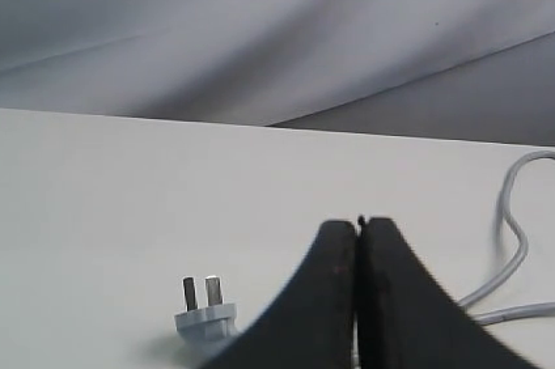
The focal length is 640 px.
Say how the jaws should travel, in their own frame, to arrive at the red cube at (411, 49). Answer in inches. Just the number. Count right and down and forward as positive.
No red cube in this image
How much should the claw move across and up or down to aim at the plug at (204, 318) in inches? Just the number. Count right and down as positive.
(-3.5, 6.8)
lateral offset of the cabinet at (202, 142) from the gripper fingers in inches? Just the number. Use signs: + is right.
Not in view
